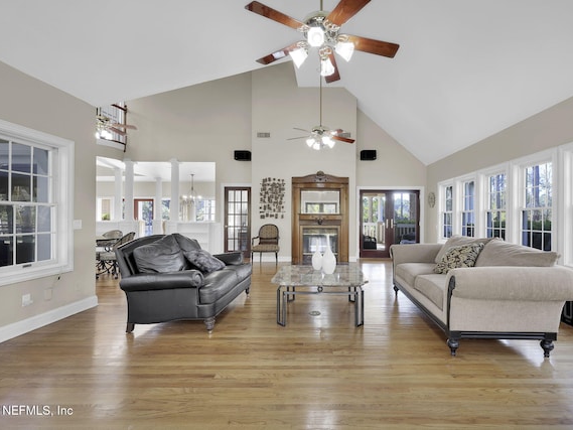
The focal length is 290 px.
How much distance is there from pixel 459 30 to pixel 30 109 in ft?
15.8

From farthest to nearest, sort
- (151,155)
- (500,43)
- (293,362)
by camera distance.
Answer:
1. (151,155)
2. (500,43)
3. (293,362)

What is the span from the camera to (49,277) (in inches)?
125

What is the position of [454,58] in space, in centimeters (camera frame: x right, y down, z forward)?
(221, -205, 388)

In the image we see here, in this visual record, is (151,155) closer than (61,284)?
No

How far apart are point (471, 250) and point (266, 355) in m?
2.48

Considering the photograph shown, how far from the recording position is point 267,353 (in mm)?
2453

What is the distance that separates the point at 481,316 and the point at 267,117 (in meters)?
6.21

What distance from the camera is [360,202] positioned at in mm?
7787

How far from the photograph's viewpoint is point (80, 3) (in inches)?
101

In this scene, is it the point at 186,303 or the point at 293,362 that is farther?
the point at 186,303

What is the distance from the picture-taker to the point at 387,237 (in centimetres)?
780

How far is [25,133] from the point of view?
2911 mm

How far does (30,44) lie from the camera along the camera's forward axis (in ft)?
8.73

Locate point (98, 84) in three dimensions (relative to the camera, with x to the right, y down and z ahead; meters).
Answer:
(-2.21, -1.54, 3.42)

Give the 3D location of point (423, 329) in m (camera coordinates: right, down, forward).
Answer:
(1.39, 1.16, 2.98)

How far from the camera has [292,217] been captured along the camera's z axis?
720 centimetres

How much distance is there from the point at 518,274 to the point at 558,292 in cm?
31

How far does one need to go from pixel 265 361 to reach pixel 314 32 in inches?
98.9

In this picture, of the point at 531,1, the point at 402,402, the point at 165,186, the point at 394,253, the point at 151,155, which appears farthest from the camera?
the point at 165,186

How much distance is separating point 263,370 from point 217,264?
5.84 ft

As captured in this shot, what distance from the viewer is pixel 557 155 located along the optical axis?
3495 mm

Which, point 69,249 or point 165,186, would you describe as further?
point 165,186
